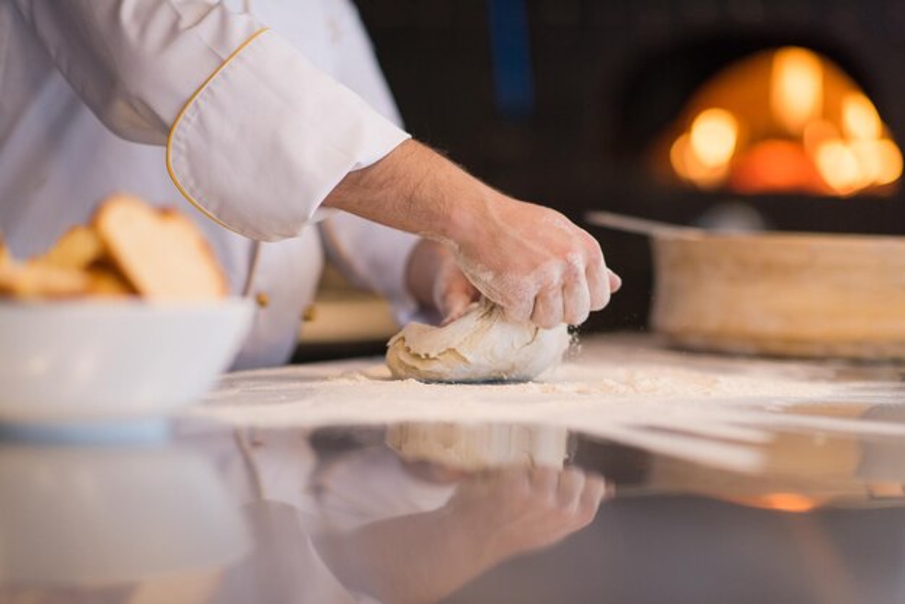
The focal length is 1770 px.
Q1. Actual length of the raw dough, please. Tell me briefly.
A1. Best guess, 0.17 m.

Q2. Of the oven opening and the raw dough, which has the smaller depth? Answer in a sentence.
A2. The raw dough is in front.

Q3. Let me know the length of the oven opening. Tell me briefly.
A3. 0.49 m, roughly.

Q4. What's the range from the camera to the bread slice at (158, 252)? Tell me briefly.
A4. Around 1.19 m.

